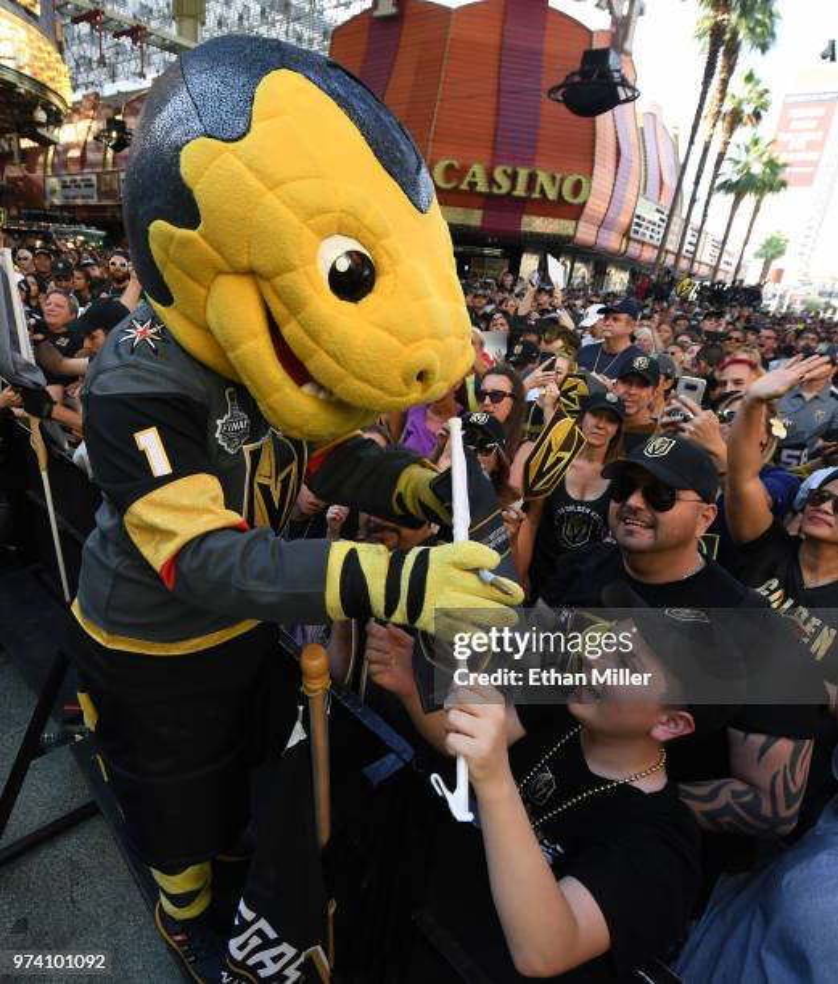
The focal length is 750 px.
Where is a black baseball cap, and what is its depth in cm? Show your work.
Location: (686, 651)
Edges: (612, 582), (734, 701)
Span in the image = √((734 − 612)² + (701 − 582)²) = 170 px
Physical span ≈ 21.0 cm
Depth = focal length × physical span ÷ span in the image = 750 × 21.0 ÷ 170 = 92.6 cm
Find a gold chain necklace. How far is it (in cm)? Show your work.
Location: (587, 791)
Edges: (520, 793), (665, 761)
Span in the image = √((665 − 520)² + (793 − 761)²) = 148 px
Physical span ≈ 17.7 cm
Depth = focal length × physical span ÷ span in the image = 750 × 17.7 ÷ 148 = 89.7 cm
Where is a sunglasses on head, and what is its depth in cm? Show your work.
Location: (647, 491)
Edges: (612, 484), (702, 500)
Span in the image = √((702 − 612)² + (500 − 484)²) = 91 px
Physical span ≈ 15.2 cm
Depth = focal length × physical span ÷ span in the image = 750 × 15.2 ÷ 91 = 125.3 cm
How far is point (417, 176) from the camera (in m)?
0.819
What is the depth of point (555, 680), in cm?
96.4
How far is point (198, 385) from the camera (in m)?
0.821
